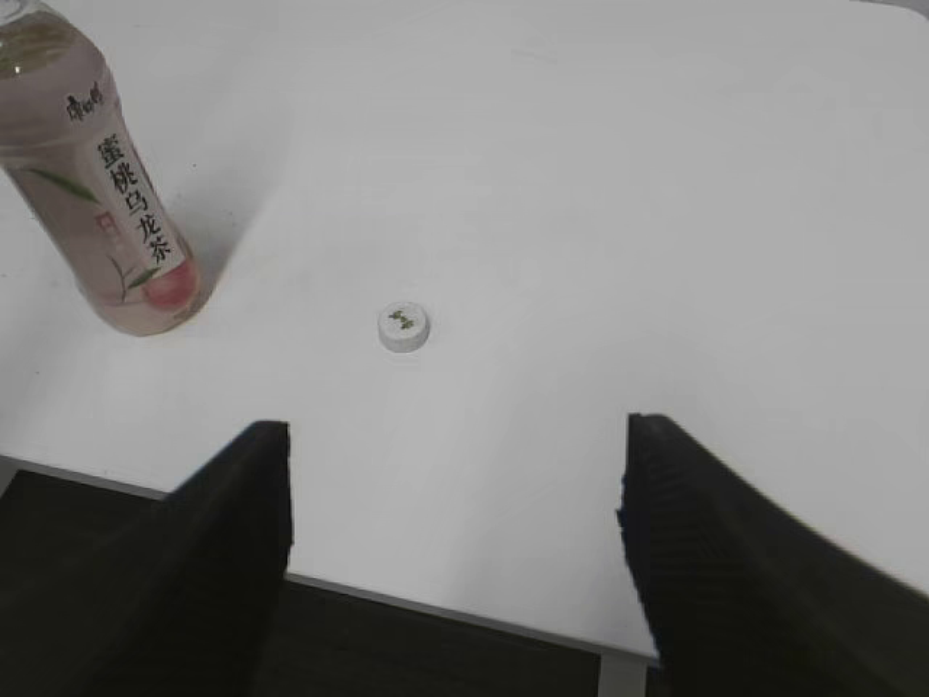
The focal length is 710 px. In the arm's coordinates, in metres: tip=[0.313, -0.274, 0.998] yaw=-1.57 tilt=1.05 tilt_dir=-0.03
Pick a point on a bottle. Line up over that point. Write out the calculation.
Bottle: pixel (68, 156)
Spot straight below the gripper: (430, 694)
Gap right in the image ≈ -0.174 m
Gap up in the image ≈ 0.213 m
Image right, in the arm's axes = (cos(yaw), sin(yaw)) = (cos(-1.57), sin(-1.57)) = (0.001, -1.000)
Image up, in the arm's axes = (-sin(yaw), cos(yaw)) = (1.000, 0.001)
Move = gap right × image right + gap up × image up = -0.174 × (0.001, -1.000) + 0.213 × (1.000, 0.001) = (0.213, 0.174) m
New position = tip + move = (0.313, -0.274) + (0.213, 0.174) = (0.526, -0.100) m
Distance to move = √(0.213² + 0.174²) = 0.275 m
Lined up already (within 0.02 m)? 0.275 ≥ 0.02, so no
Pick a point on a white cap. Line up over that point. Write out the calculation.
White cap: pixel (401, 323)
Spot straight below the gripper: (430, 694)
Gap right in the image ≈ -0.019 m
Gap up in the image ≈ 0.194 m
Image right, in the arm's axes = (cos(yaw), sin(yaw)) = (cos(-1.57), sin(-1.57)) = (0.001, -1.000)
Image up, in the arm's axes = (-sin(yaw), cos(yaw)) = (1.000, 0.001)
Move = gap right × image right + gap up × image up = -0.019 × (0.001, -1.000) + 0.194 × (1.000, 0.001) = (0.194, 0.019) m
New position = tip + move = (0.313, -0.274) + (0.194, 0.019) = (0.507, -0.255) m
Distance to move = √(0.194² + 0.019²) = 0.195 m
Lined up already (within 0.02 m)? 0.195 ≥ 0.02, so no
